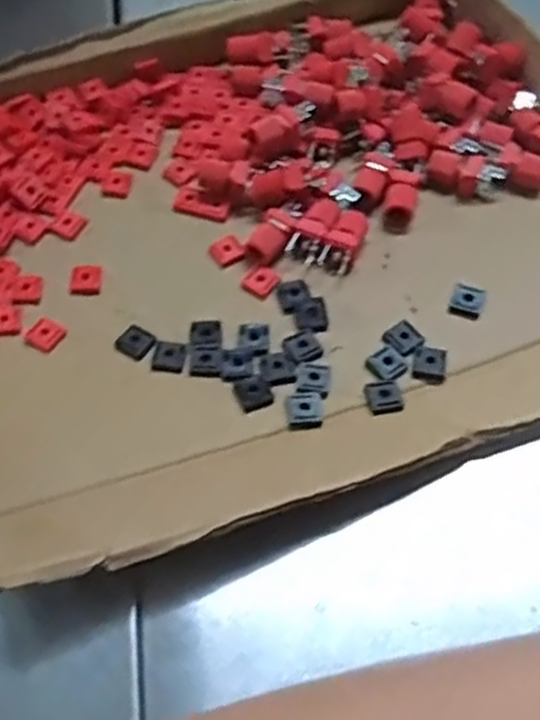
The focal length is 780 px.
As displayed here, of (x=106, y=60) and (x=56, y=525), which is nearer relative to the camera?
(x=56, y=525)

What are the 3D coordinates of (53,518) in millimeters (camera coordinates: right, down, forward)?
(-75, 55, 265)

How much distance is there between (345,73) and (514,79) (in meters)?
0.086

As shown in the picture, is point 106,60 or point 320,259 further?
point 106,60

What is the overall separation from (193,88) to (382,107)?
0.098m

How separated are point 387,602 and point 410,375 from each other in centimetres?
41.8

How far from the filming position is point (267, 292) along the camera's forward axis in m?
0.340

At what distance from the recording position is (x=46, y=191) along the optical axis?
1.196 ft

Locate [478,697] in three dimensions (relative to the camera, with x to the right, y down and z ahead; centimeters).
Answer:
(5.9, 9.5, 21.8)

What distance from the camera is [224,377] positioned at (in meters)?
0.311

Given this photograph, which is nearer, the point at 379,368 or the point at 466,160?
the point at 379,368

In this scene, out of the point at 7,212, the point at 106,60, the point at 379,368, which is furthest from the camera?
the point at 106,60

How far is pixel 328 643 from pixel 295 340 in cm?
41.4

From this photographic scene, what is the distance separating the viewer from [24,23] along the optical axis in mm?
510

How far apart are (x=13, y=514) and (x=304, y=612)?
449mm

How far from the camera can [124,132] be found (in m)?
0.390

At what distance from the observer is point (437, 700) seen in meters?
0.217

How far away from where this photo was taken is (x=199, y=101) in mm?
401

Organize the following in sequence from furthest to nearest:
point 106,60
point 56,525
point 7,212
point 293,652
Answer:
point 293,652, point 106,60, point 7,212, point 56,525

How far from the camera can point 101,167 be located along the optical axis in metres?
0.377

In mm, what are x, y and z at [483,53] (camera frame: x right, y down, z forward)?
(102, -147, 390)

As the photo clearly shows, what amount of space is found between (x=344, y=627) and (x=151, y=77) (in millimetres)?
468

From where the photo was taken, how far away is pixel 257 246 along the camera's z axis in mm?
341
